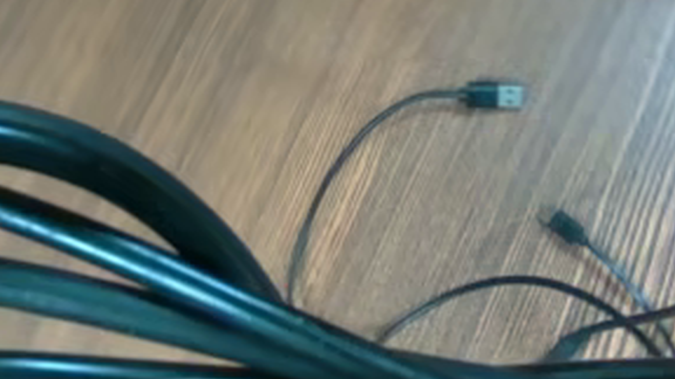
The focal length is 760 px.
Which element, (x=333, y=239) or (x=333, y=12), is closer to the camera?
(x=333, y=239)

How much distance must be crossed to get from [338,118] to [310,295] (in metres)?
0.104

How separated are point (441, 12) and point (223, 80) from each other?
0.451 ft

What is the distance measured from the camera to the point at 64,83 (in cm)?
49.6

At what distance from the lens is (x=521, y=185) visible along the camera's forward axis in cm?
40.1

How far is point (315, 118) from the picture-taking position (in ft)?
1.452

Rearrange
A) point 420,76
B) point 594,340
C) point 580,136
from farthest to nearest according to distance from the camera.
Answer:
point 420,76 → point 580,136 → point 594,340

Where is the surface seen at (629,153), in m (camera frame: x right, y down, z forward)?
(0.150, -0.019, 0.392)

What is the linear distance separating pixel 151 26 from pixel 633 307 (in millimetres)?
335

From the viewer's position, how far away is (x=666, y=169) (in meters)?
0.386

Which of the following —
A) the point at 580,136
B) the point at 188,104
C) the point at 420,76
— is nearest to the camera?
the point at 580,136

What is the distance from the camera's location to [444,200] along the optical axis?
0.409m

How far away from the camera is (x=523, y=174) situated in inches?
15.84

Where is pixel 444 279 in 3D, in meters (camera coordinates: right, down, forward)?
(0.055, 0.047, 0.396)

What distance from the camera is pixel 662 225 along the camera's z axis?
37.8 cm

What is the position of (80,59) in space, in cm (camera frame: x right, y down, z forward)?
(-17.0, -8.6, 49.8)

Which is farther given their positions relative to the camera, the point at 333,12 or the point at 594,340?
the point at 333,12

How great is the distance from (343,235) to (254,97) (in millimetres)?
105

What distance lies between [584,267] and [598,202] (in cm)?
3.5

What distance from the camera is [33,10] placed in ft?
1.709

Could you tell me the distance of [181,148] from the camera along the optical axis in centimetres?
45.8

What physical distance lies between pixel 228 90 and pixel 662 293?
10.50 inches

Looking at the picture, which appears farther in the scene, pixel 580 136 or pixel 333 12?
pixel 333 12
